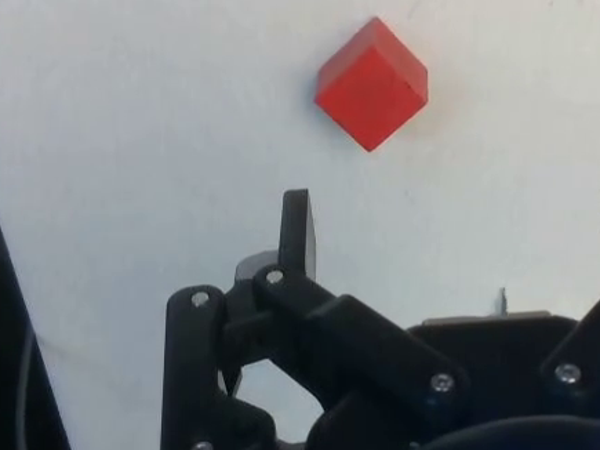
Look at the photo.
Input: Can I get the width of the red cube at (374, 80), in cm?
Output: 6.3 cm
